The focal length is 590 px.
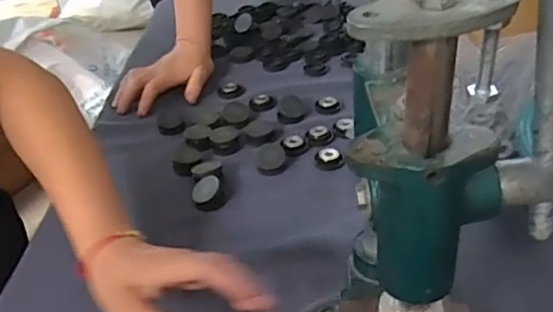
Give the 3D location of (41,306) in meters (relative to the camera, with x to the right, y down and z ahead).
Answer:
(-0.211, 0.135, 0.527)

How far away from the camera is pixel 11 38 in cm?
150.3

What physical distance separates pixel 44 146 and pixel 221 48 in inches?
18.47

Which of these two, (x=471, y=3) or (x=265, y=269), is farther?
(x=265, y=269)

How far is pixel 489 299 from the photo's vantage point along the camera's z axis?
485 mm

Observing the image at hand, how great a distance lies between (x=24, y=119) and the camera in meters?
0.531

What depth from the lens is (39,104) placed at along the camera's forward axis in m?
0.537

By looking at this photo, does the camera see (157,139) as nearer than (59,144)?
No

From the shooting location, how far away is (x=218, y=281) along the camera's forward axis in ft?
1.381

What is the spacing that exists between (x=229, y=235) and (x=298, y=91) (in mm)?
267

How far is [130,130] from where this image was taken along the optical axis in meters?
0.770

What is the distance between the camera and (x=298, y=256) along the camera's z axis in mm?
554

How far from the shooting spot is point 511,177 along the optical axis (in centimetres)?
33.1

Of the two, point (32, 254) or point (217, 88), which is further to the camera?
point (217, 88)

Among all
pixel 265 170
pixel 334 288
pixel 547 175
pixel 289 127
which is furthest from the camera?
pixel 289 127

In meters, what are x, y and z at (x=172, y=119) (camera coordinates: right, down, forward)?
(-0.131, -0.046, 0.746)

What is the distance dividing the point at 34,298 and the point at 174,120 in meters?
0.288

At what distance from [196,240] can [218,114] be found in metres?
0.202

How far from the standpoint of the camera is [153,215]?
2.032 feet

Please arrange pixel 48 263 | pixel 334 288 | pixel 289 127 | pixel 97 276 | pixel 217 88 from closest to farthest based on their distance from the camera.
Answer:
pixel 97 276 → pixel 334 288 → pixel 48 263 → pixel 289 127 → pixel 217 88

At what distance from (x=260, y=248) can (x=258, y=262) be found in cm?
1.9

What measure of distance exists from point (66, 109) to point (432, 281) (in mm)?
387

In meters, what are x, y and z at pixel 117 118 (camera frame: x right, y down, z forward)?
(-0.216, -0.051, 0.802)
